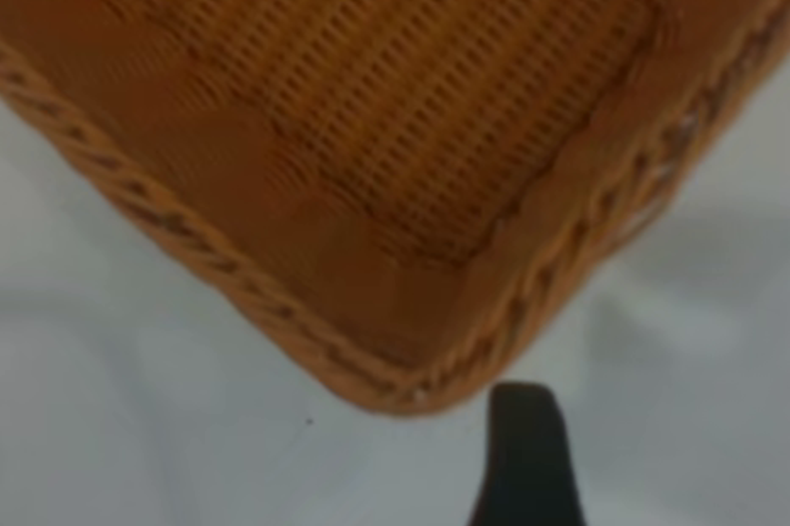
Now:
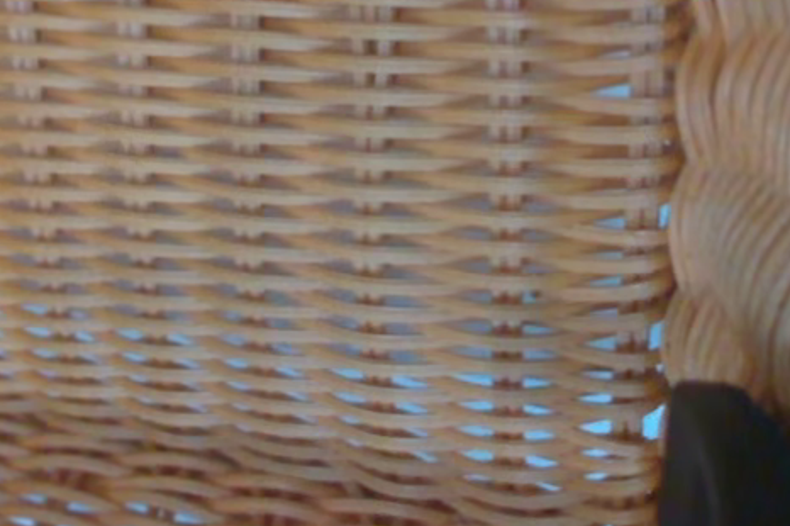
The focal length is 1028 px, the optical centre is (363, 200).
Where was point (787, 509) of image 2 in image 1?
on the gripper
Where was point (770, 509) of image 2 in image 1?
on the gripper
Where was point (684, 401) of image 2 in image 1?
on the gripper
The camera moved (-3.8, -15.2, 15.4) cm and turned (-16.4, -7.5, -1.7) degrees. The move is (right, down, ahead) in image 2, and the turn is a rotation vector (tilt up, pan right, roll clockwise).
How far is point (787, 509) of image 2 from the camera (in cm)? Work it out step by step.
Match in image 1: it moves with the camera, so can't triangulate
Depth ≈ 9.5 cm
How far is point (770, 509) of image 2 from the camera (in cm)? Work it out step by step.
Match in image 1: it moves with the camera, so can't triangulate
Depth ≈ 9.5 cm
